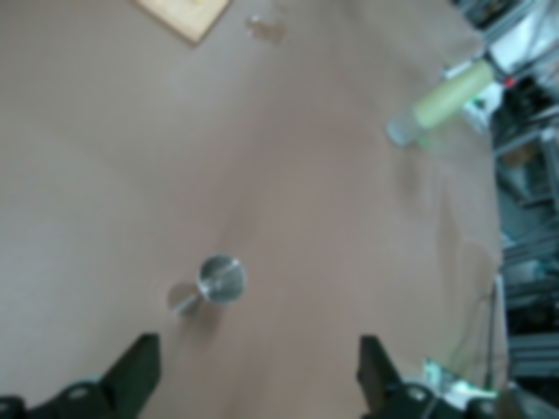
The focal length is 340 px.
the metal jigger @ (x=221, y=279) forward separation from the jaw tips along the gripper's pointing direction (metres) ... 0.17
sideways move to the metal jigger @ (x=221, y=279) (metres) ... 0.05 left
